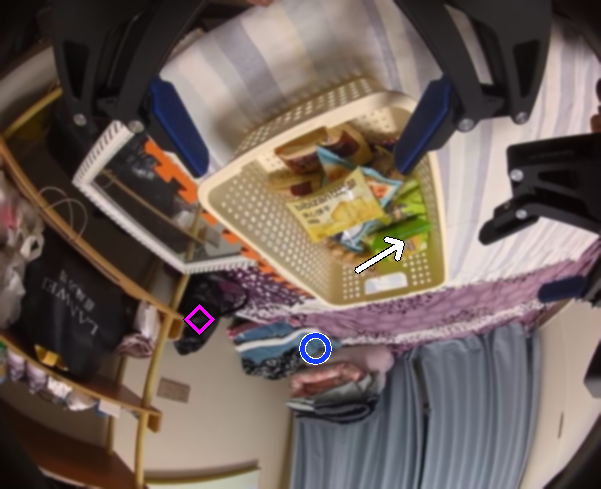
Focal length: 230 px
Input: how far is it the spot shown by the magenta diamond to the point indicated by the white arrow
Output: 70.5 cm.
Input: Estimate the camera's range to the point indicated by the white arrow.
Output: 25.8 cm.
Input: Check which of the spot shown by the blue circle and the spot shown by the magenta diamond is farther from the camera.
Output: The spot shown by the blue circle.
